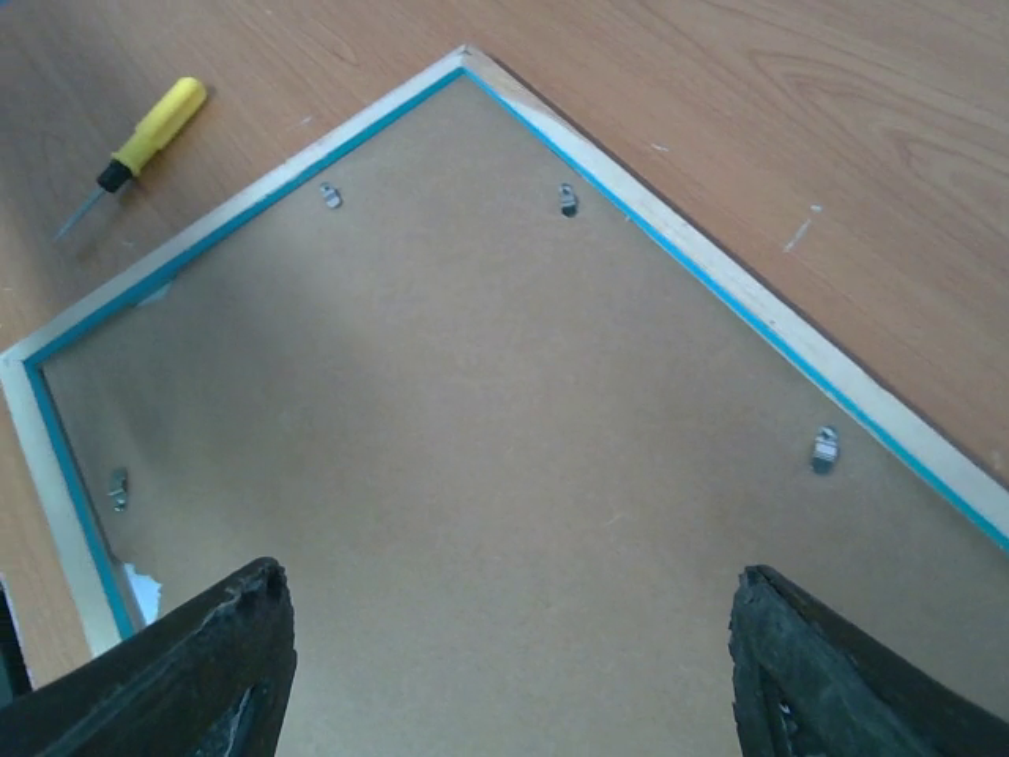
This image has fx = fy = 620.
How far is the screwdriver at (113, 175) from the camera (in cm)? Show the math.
Actual size ≈ 14.4 cm
Opposite edges: (54, 240), (199, 82)
Size in pixels = √((199 - 54)² + (240 - 82)²) = 214 px
Distance = focal length · actual size / size in pixels = 620 · 14.4 / 214 = 41.7 cm
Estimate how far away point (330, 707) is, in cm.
25.7
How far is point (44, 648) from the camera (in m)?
0.29
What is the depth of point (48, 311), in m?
0.38
